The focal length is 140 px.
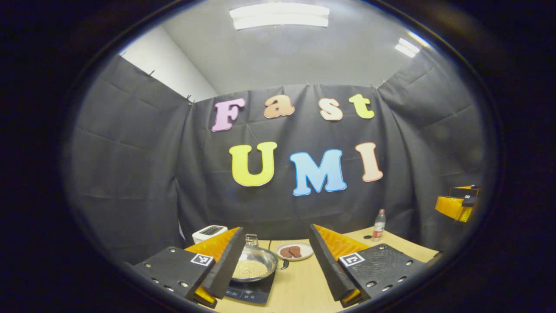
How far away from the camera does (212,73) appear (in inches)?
85.93

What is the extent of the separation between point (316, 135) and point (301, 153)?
0.208m

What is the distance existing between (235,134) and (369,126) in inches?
45.75

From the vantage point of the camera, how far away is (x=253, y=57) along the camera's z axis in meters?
1.890

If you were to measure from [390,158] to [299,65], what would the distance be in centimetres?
232.0

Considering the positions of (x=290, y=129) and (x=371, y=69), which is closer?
(x=290, y=129)

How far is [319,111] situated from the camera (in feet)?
3.557

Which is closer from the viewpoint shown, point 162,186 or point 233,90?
point 162,186

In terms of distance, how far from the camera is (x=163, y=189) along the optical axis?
76.8cm

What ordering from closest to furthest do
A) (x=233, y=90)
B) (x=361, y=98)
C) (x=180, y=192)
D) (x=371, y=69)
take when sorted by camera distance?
(x=180, y=192)
(x=361, y=98)
(x=371, y=69)
(x=233, y=90)

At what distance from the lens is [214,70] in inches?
82.97

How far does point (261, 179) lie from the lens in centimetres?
94.9

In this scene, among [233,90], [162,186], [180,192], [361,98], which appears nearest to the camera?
[162,186]

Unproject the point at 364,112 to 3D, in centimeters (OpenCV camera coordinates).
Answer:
(81.6, -49.8, 105.3)

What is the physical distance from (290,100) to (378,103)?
935 mm

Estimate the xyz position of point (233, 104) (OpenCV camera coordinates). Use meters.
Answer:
(-0.420, -0.593, 1.181)

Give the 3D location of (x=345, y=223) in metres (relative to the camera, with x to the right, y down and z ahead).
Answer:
(0.490, 0.525, 0.812)

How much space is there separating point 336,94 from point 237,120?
99.3cm

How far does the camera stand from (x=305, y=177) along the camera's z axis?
0.936 meters

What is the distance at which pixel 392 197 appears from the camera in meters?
0.783

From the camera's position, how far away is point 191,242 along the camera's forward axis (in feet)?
2.660

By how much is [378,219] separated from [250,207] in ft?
2.721
